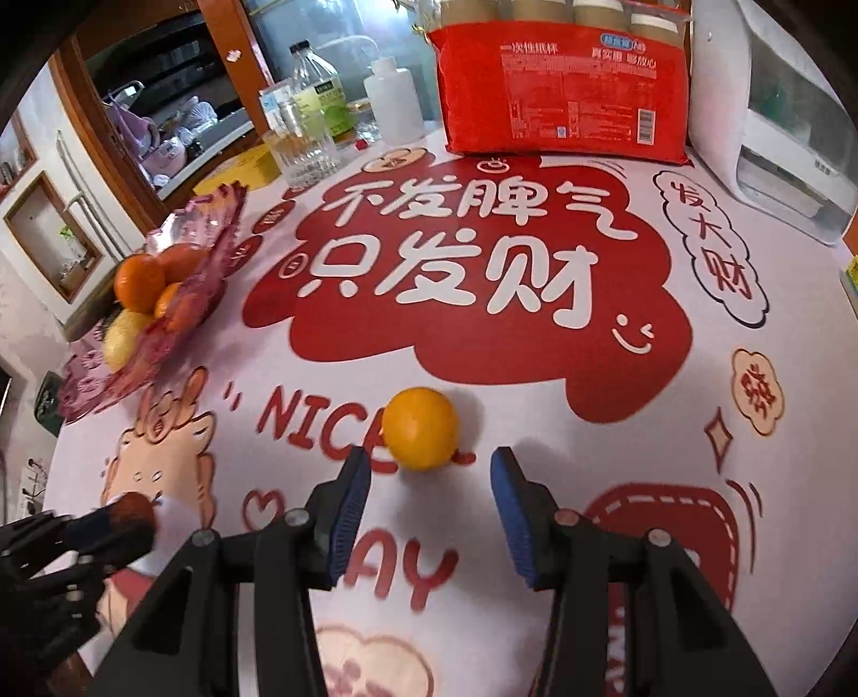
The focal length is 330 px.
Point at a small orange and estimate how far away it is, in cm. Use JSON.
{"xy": [422, 428], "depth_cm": 12.5}
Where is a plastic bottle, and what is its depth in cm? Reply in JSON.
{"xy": [394, 107], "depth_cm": 31.8}
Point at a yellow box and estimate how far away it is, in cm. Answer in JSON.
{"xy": [241, 169], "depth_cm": 37.0}
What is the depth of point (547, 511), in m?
0.077
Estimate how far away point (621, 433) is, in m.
0.131
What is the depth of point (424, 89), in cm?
36.7
